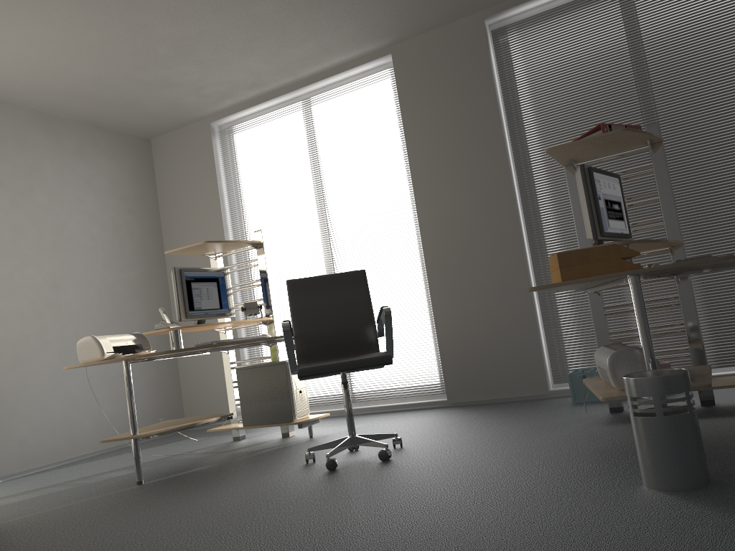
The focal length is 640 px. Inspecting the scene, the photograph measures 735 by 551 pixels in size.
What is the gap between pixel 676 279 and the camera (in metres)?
3.43

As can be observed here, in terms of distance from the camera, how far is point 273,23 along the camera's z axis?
15.2 ft

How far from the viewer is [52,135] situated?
5.57 m

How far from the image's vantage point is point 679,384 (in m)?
2.07

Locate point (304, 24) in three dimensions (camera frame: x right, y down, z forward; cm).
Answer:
(-47, -186, 473)

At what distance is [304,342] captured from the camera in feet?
12.0

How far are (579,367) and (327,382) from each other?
2.24 meters

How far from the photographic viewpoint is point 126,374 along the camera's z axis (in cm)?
369

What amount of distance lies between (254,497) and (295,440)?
161 centimetres

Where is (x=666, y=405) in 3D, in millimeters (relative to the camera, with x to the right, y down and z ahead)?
(1053, 459, 2241)

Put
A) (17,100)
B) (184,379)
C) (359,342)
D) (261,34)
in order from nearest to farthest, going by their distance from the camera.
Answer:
(359,342) < (261,34) < (17,100) < (184,379)

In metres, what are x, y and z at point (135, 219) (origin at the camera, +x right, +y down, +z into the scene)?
(-2.27, -0.55, 6.22)

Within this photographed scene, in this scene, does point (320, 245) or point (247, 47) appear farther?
point (320, 245)

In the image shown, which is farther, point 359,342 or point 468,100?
point 468,100

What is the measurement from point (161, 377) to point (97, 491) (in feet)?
8.48

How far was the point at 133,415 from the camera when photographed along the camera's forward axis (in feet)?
12.1

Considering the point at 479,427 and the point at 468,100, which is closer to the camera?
the point at 479,427

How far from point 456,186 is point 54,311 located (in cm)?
345

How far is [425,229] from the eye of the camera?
5121mm

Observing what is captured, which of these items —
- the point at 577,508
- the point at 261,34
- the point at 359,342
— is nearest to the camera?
the point at 577,508

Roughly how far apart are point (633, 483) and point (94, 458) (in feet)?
14.3

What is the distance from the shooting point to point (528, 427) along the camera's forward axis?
3588 millimetres

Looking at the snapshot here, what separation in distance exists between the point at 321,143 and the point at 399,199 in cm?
96
